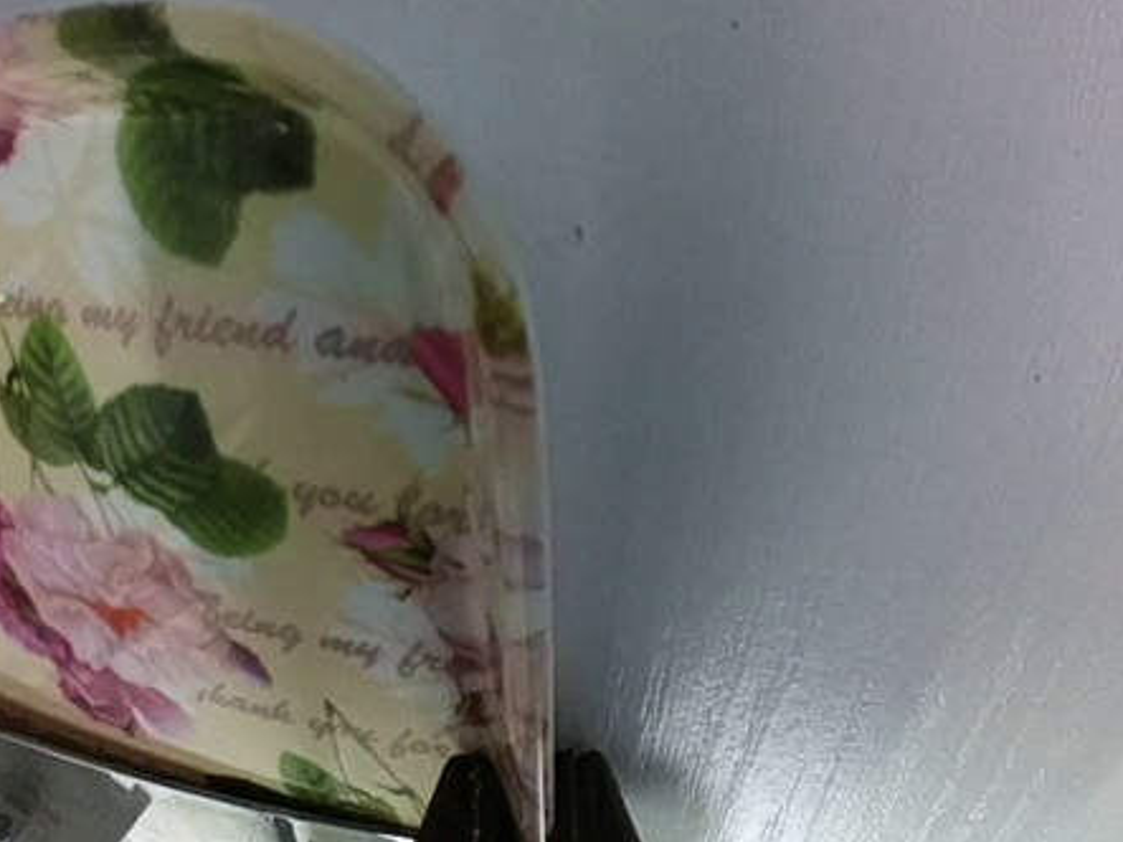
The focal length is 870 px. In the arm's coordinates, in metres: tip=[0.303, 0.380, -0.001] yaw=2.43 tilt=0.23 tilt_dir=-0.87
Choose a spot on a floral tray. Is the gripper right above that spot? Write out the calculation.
Floral tray: pixel (145, 445)
Going straight down, the gripper lands at: (565, 772)
Error right in the image ≈ -0.044 m
Error up in the image ≈ 0.042 m
Image right, in the arm's axes = (cos(yaw), sin(yaw)) = (cos(2.43), sin(2.43)) = (-0.757, 0.653)
Image up, in the arm's axes = (-sin(yaw), cos(yaw)) = (-0.653, -0.757)
Move = error right × image right + error up × image up = -0.044 × (-0.757, 0.653) + 0.042 × (-0.653, -0.757) = (0.006, -0.061) m
New position = tip + move = (0.303, 0.380) + (0.006, -0.061) = (0.309, 0.319) m
Length of the move = √(0.006² + (-0.061)²) = 0.061 m
Lined up (within 0.02 m)? 0.061 ≥ 0.02, so no
